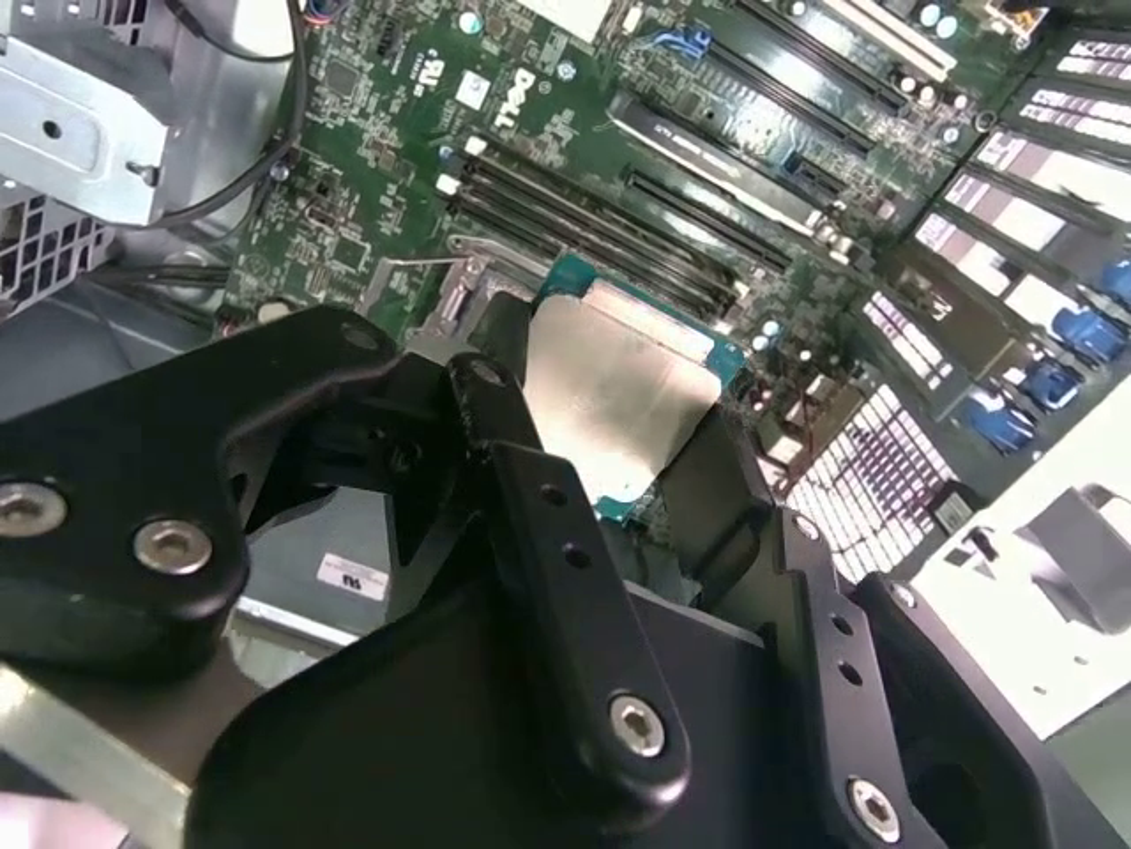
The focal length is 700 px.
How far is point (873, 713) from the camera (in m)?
0.08
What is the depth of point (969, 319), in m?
0.27
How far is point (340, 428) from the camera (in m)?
0.10
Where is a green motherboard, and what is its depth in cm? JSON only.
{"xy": [469, 124], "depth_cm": 31.5}
